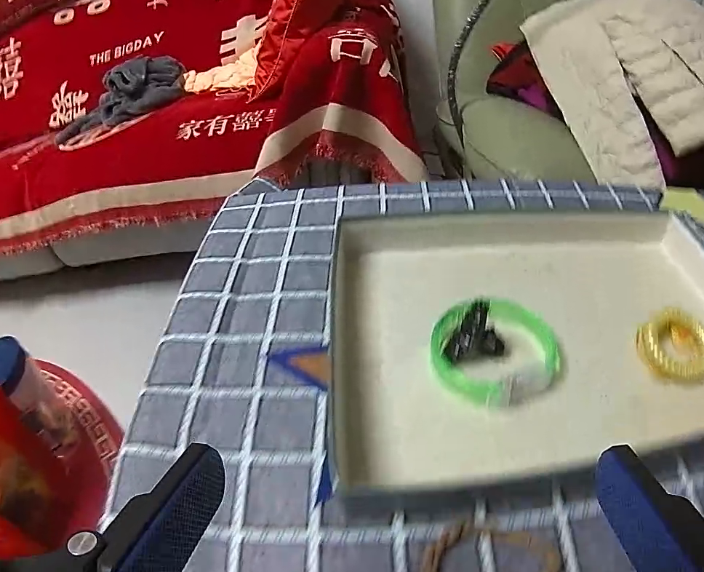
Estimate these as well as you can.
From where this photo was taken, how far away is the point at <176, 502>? 3.3 inches
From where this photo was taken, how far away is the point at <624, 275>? 11.9 inches
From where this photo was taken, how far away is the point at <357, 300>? 12.0 inches
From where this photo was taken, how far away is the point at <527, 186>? 16.1 inches
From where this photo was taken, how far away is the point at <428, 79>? 58.4 inches
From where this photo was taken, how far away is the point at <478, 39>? 38.7 inches
